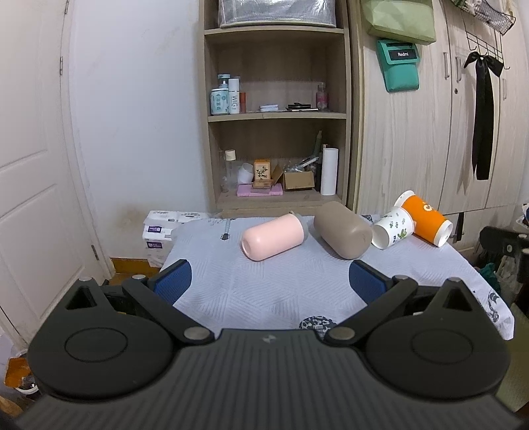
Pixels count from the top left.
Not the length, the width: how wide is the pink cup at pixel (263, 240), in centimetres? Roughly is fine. 6
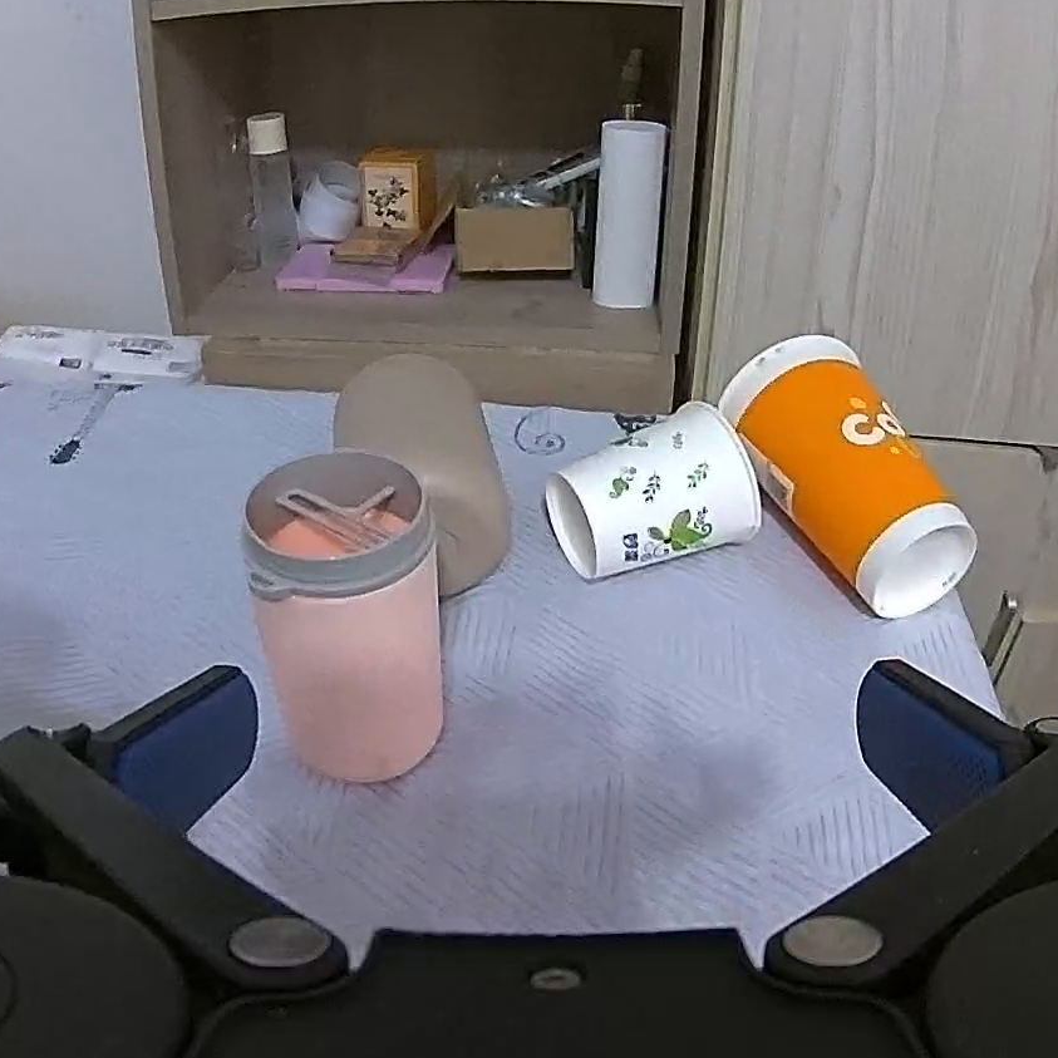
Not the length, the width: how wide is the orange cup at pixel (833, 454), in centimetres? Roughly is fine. 7
